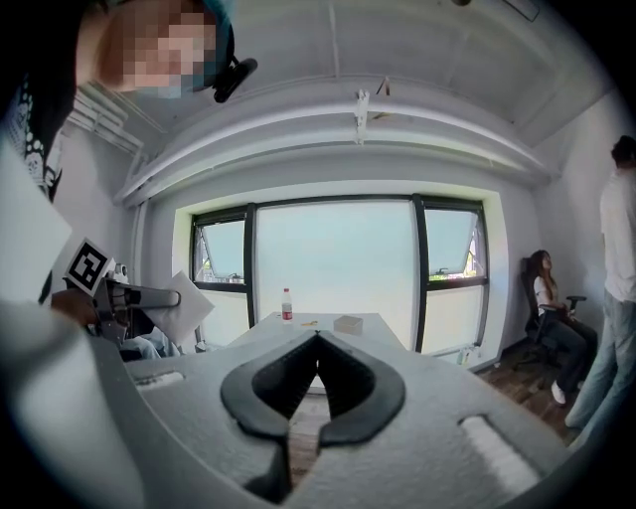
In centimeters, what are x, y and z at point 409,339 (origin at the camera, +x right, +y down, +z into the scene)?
(93.5, 87.2, 128.3)

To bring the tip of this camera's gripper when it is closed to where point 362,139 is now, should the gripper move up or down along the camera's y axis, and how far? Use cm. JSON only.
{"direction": "up", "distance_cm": 84.7}

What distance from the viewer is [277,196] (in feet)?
4.444

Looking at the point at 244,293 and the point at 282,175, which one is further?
the point at 244,293

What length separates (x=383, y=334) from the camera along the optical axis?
2.289 ft

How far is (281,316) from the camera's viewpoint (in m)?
1.019

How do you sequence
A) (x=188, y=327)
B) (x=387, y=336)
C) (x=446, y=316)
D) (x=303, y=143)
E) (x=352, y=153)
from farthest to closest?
1. (x=446, y=316)
2. (x=352, y=153)
3. (x=303, y=143)
4. (x=387, y=336)
5. (x=188, y=327)

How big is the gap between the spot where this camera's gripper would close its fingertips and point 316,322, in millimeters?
883

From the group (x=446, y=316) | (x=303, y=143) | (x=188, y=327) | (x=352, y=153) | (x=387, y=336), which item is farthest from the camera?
(x=446, y=316)

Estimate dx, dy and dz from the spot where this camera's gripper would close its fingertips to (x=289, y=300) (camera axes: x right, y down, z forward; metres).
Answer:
(-0.171, 0.230, 0.782)

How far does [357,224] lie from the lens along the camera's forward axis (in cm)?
141.7

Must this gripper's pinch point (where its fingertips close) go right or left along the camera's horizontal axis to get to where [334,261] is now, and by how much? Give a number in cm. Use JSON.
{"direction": "right", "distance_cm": 15.6}

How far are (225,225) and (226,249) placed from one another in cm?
28.9

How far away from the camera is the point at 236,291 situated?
4.812ft

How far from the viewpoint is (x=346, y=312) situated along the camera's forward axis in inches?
54.32

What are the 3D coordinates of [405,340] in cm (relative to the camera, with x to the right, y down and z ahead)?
(89.3, 88.1, 129.0)

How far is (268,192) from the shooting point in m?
1.257

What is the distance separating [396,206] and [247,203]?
60.37 inches

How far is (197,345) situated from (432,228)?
3.082 metres

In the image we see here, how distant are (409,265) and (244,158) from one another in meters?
1.800

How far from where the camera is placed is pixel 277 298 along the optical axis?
147.7 cm

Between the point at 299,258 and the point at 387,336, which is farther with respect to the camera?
the point at 299,258

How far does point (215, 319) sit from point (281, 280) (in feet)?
3.519

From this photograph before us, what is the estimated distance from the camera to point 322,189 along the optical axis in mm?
1247

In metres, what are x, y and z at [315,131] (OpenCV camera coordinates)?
(-0.021, -0.808, 0.825)

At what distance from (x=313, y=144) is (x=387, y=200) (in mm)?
851
